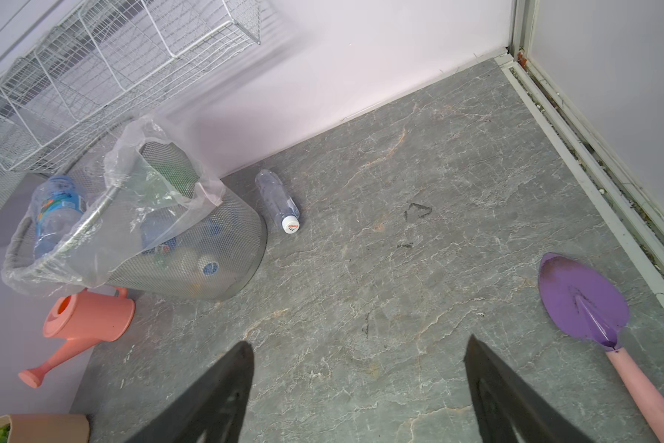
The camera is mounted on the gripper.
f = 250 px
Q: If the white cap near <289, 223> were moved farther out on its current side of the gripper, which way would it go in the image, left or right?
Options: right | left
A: left
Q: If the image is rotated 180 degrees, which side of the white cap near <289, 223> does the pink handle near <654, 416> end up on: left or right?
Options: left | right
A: left
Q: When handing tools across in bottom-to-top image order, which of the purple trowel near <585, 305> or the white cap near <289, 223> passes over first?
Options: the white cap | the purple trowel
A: the purple trowel
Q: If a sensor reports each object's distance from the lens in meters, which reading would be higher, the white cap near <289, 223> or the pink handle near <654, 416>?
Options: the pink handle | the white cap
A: the white cap
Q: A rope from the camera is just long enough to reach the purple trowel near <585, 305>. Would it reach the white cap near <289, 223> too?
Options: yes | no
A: no
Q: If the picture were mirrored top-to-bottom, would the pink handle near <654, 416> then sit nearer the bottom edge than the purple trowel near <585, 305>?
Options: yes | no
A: no
